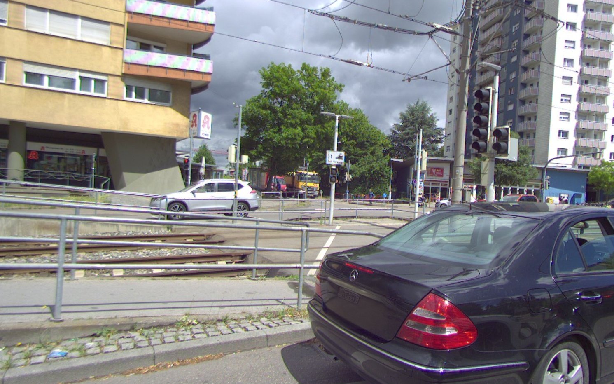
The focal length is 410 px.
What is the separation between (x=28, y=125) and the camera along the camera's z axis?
25.5 m

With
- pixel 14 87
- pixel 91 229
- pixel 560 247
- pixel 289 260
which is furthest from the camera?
pixel 14 87

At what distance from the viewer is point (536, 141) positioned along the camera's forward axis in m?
64.8

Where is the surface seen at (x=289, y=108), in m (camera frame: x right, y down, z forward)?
(-1.27, -6.06, 30.81)

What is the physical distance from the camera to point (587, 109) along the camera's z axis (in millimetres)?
63060

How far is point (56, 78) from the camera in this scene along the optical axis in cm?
2284

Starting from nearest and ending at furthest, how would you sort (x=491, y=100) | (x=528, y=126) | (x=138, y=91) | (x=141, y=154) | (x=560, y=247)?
(x=560, y=247)
(x=491, y=100)
(x=141, y=154)
(x=138, y=91)
(x=528, y=126)

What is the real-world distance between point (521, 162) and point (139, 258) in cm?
5037

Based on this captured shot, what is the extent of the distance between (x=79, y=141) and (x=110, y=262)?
71.5 ft

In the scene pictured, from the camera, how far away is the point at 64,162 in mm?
26554

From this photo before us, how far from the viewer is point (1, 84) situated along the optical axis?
21.6 m

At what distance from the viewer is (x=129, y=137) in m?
25.1

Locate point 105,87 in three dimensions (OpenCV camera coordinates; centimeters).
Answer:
(-1124, -562, 2350)

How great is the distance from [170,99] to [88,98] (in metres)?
4.19

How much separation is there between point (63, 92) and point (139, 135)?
4.35 metres

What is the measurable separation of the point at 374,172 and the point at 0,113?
46366mm

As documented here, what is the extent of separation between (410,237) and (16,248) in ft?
29.5

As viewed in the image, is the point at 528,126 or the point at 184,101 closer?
the point at 184,101

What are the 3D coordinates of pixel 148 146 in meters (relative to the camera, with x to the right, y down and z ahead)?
(-9.70, -2.71, 25.56)

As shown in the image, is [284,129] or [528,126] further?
[528,126]

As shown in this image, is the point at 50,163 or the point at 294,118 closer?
the point at 50,163

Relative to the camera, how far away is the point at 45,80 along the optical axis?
73.8ft

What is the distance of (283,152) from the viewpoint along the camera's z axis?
100ft
